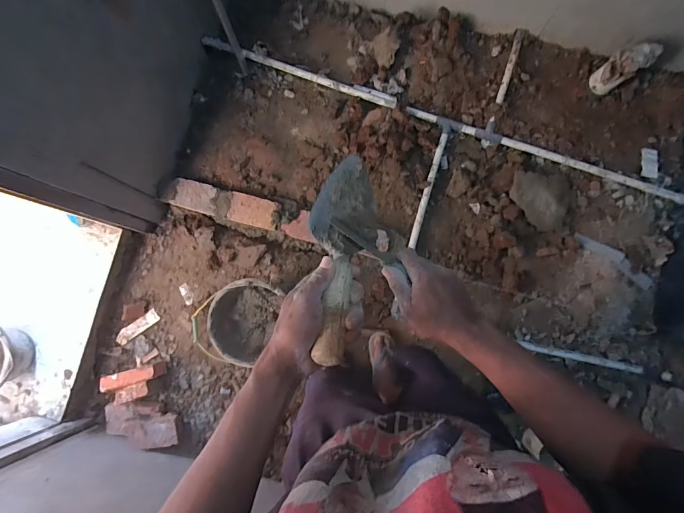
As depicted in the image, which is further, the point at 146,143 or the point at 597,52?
the point at 597,52

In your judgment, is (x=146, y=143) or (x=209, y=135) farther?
(x=209, y=135)

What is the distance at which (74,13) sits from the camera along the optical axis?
923mm

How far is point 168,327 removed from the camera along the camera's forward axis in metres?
1.445

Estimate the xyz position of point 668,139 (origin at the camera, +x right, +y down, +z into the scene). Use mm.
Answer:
(1230, -439, 1425)

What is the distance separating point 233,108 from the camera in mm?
1470

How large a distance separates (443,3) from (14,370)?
198.5cm

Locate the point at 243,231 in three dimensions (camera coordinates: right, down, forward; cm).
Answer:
(-37.5, -9.5, 143.9)

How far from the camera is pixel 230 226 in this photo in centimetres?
145.6

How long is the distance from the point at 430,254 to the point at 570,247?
51.5 centimetres

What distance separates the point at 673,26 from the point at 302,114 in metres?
1.276

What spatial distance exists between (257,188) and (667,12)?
58.15 inches

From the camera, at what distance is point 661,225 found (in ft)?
4.472

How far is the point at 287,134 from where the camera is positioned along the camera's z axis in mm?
1495

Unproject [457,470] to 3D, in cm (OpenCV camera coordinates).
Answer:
(7.5, 14.0, 24.6)

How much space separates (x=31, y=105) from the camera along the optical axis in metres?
0.912

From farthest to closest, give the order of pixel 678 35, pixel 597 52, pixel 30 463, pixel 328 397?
pixel 597 52
pixel 678 35
pixel 30 463
pixel 328 397

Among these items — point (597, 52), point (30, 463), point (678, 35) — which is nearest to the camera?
point (30, 463)

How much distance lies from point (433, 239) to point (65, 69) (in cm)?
120.9

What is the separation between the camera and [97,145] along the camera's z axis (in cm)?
111.7

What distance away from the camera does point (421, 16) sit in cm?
148.3

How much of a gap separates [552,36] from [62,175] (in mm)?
1716

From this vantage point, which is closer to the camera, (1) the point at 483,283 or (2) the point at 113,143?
(2) the point at 113,143
